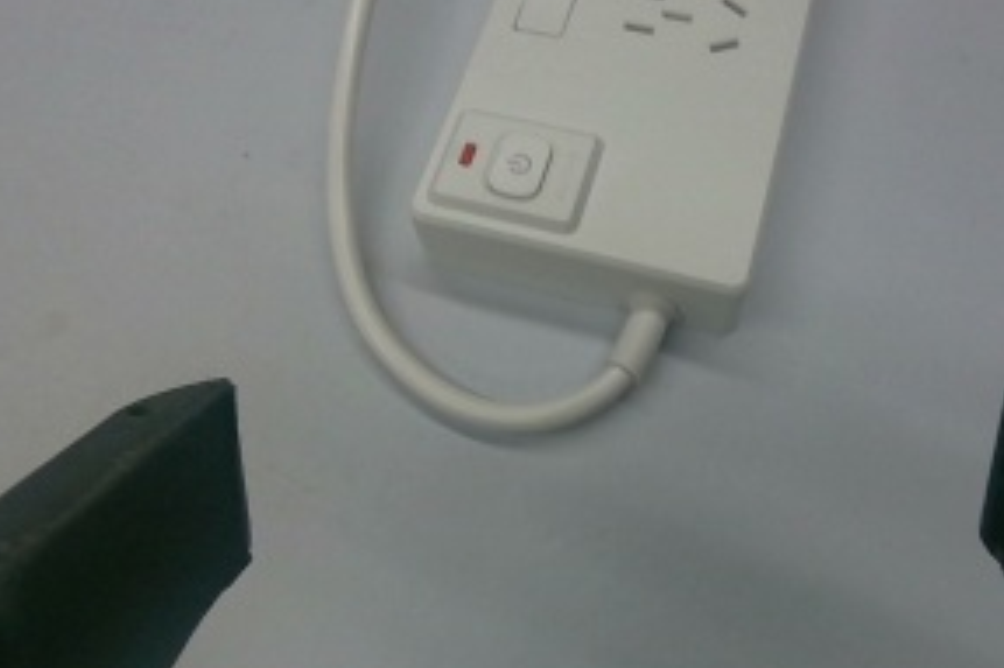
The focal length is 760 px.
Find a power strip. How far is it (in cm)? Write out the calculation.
Location: (589, 197)
Edges: (470, 64), (777, 136)
Size in pixels = sqrt((777 - 470)^2 + (136 - 64)^2) = 315 px
Physical size ≈ 8.2 cm
Distance from the camera = focal length * physical size / size in pixels = 760 * 8.2 / 315 = 19.8 cm
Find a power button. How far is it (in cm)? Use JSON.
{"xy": [522, 155], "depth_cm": 18.9}
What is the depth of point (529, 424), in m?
0.18
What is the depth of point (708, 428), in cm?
18.9
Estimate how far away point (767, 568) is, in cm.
17.7
